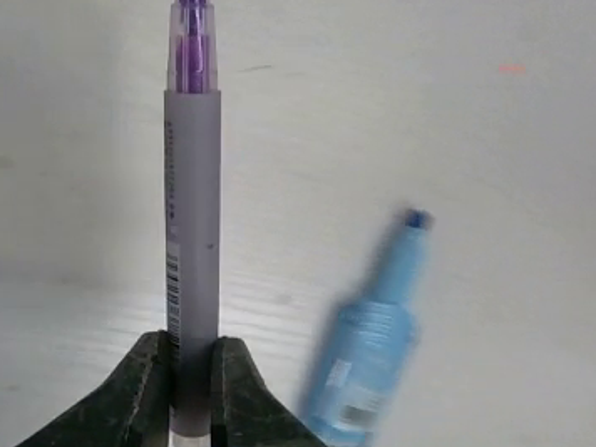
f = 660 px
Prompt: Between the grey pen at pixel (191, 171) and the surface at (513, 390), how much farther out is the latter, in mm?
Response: Around 130 mm deeper.

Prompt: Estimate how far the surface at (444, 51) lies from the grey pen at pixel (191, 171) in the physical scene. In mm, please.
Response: About 121 mm, straight-line.

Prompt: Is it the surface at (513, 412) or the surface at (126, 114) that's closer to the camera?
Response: The surface at (126, 114) is closer.

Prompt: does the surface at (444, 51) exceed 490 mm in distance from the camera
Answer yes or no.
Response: No.

